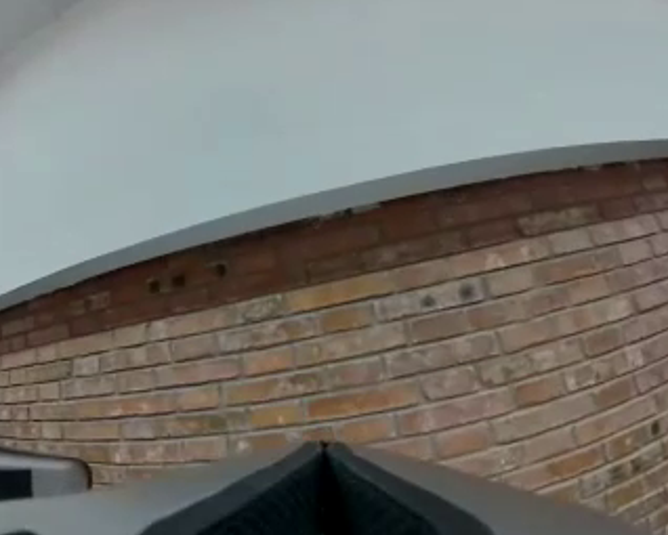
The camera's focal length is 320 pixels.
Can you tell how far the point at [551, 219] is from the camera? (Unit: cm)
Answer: ~67.4 centimeters.
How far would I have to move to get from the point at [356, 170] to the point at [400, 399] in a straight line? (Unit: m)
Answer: ~0.465 meters.
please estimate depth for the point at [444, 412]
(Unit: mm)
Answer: ~583 millimeters.
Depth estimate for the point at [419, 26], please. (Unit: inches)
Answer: ~29.1 inches.
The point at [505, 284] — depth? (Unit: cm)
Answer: ~64.6 centimeters.
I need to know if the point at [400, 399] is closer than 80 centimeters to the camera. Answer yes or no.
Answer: Yes.
